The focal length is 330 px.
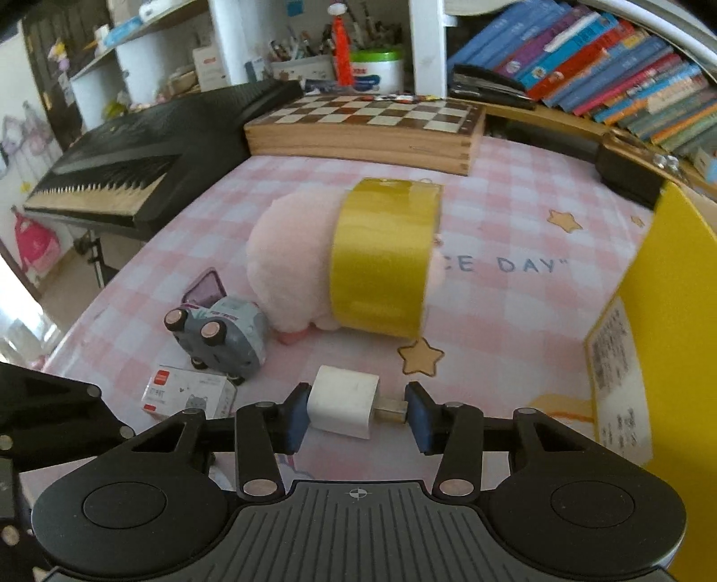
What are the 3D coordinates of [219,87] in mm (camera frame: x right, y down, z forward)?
(-312, -493, 572)

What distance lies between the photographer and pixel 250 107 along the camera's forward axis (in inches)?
16.14

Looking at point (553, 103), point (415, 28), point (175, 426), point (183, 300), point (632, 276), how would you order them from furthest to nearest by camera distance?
1. point (553, 103)
2. point (415, 28)
3. point (183, 300)
4. point (632, 276)
5. point (175, 426)

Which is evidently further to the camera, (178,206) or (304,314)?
(178,206)

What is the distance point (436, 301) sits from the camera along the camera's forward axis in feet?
0.69

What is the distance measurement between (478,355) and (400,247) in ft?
0.28

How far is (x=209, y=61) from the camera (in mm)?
530

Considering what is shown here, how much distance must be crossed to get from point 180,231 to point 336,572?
338mm

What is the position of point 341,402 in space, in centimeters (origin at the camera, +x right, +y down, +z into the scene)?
(-0.7, 3.5, 12.4)

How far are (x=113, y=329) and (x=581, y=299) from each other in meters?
0.36

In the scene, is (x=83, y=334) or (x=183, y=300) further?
(x=83, y=334)

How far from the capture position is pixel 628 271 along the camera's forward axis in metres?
0.13

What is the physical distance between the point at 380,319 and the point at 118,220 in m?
0.40

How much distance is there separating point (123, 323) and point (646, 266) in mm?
345

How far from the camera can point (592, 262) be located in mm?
221

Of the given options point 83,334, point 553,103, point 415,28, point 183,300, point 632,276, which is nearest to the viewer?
point 632,276

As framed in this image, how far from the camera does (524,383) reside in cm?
16.6

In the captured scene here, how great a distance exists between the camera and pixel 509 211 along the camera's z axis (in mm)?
269

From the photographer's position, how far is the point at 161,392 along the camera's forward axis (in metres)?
0.16

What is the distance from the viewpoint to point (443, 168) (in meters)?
0.31

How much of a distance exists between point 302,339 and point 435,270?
0.09 metres

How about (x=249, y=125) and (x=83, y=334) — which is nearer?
(x=83, y=334)

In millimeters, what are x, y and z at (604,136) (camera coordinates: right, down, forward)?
(290, -206, 279)
